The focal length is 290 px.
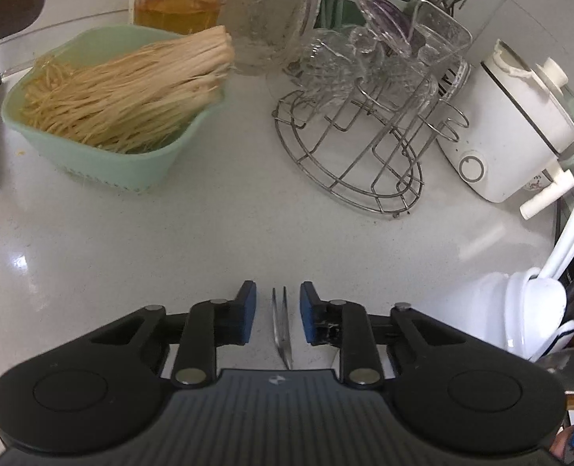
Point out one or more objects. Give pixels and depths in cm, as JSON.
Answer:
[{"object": "thin metal fork", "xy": [282, 329], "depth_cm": 17.8}, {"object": "tabletop", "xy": [199, 229], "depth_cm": 19.0}]

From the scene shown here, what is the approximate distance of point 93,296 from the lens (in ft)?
0.472

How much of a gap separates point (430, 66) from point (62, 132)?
0.328 metres

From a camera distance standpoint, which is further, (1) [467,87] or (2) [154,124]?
(1) [467,87]

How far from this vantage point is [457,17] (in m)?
0.535

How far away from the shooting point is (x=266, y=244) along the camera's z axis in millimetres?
203

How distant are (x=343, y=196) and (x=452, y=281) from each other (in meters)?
0.137

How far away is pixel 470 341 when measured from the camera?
0.070 meters

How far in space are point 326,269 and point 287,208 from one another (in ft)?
0.177

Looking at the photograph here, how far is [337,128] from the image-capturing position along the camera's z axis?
29.0 centimetres

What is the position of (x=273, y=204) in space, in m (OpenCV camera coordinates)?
(-0.010, -0.021, 0.221)

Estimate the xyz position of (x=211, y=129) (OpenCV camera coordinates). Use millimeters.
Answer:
(-64, -88, 235)

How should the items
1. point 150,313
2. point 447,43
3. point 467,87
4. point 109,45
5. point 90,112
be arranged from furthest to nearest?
point 467,87
point 447,43
point 109,45
point 90,112
point 150,313

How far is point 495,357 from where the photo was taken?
59mm

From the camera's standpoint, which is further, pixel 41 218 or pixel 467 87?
pixel 467 87

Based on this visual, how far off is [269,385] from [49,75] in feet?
0.725

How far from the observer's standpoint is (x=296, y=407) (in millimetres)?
52

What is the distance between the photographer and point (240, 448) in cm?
4.1
